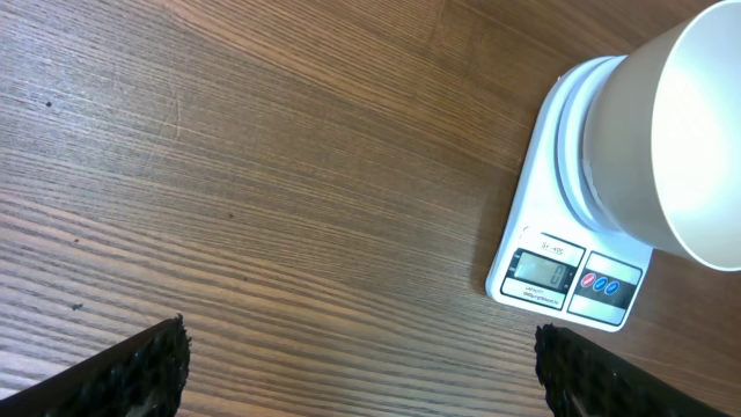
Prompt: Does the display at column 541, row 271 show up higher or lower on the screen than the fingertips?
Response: Higher.

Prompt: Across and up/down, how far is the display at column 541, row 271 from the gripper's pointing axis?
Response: Right by 13.3 cm; down by 10.0 cm.

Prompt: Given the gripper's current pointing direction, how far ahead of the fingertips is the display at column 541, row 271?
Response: 17.0 cm.

